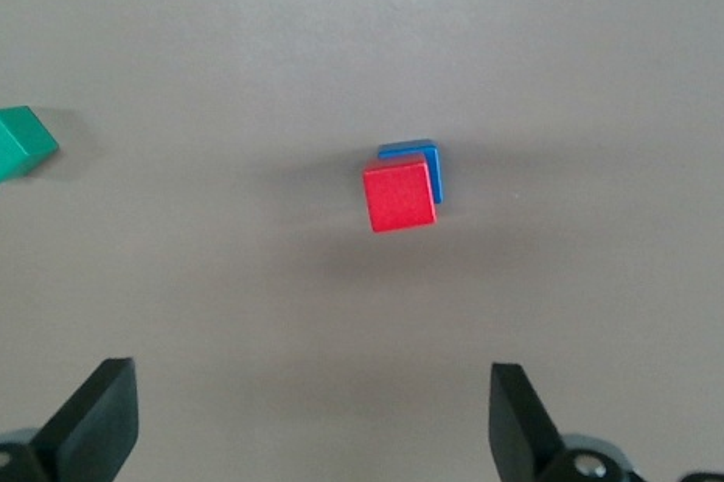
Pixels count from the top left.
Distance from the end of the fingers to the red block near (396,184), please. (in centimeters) 29.4 centimeters
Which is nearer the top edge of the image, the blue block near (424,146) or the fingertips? The blue block near (424,146)
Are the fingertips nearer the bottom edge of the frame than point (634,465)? No
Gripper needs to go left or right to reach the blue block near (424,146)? Right
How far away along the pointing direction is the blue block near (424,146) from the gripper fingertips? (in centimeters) 34.6 centimeters
